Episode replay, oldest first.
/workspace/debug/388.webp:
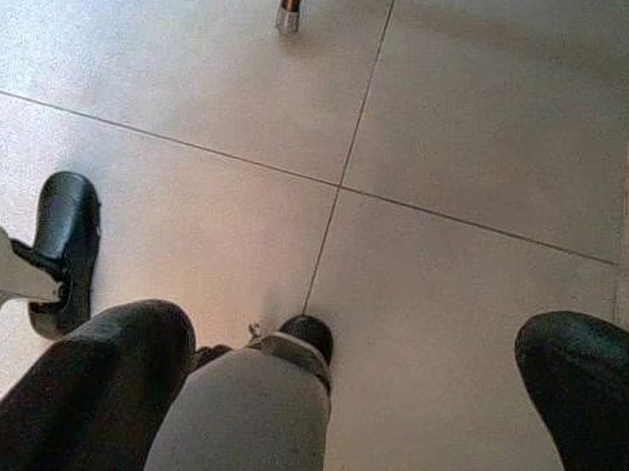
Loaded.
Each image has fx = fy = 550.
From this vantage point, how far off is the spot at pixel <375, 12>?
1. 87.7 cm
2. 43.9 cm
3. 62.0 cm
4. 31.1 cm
3. 62.0 cm

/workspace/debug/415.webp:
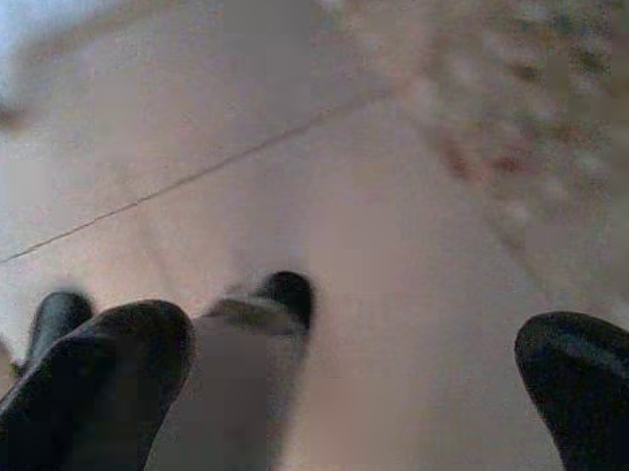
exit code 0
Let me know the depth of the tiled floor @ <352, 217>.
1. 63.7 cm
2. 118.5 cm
1. 63.7 cm

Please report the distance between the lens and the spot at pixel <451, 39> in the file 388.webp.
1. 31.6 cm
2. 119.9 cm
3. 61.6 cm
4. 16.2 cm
3. 61.6 cm

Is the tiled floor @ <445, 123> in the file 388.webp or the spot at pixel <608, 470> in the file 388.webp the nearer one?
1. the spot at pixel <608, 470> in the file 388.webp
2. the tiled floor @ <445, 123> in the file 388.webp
1. the spot at pixel <608, 470> in the file 388.webp

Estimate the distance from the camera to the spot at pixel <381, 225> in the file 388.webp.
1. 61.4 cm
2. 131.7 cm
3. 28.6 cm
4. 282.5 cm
1. 61.4 cm

